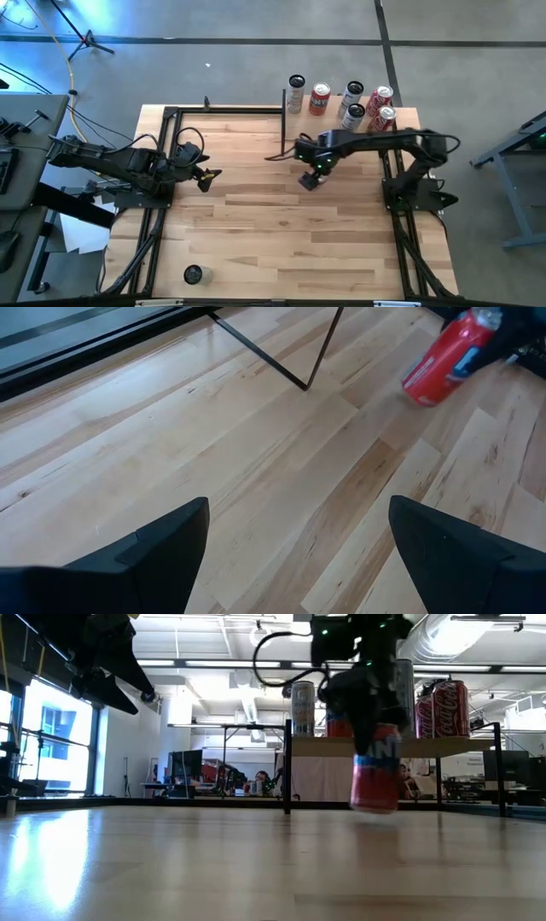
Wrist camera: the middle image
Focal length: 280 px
State the distance between the gripper fingertips and the red can @ (444,363). Reply in plain English.
About 331 mm from the red can @ (444,363).
